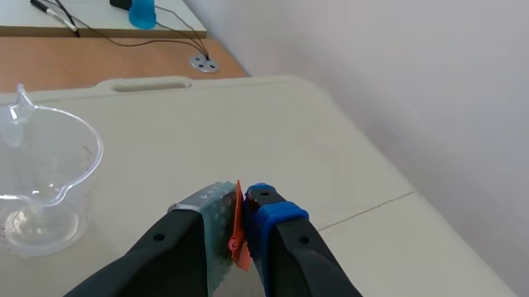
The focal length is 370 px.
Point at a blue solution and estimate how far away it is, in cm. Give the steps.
Position in the image: (142, 11)
Endpoints: (129, 9), (155, 9)
Size in pixels = 155 - 129 = 26 px
Physical size ~ 6.2 cm
Depth = focal length * physical size / size in pixels = 370 * 6.2 / 26 = 88.2 cm
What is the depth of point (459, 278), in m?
0.416
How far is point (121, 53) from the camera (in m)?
0.841
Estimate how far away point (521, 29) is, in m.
0.479
